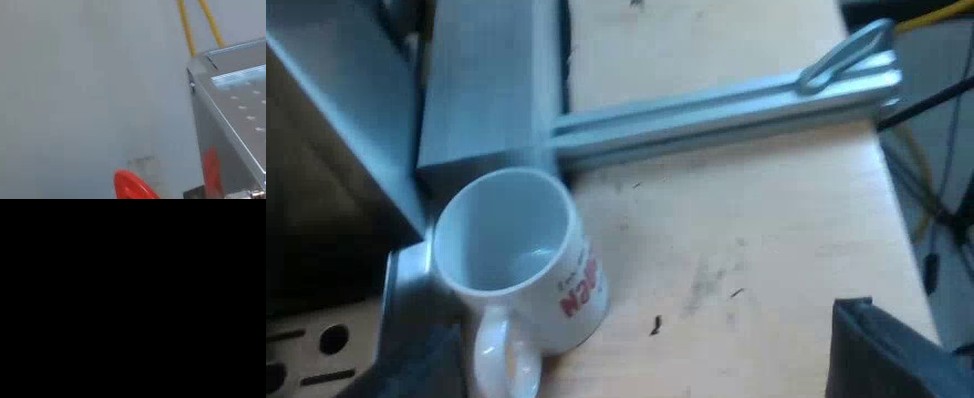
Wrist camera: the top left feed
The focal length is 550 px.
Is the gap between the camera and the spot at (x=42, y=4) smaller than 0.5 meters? No.
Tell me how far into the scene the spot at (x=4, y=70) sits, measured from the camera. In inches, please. The camera is 30.0 inches from the spot at (x=4, y=70).
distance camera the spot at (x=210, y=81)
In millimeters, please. Its depth is about 452 millimeters.
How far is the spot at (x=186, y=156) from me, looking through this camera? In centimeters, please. 87.8 centimeters.
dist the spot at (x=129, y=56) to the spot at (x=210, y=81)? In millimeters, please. The distance is about 346 millimeters.
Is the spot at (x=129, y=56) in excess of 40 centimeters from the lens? Yes.
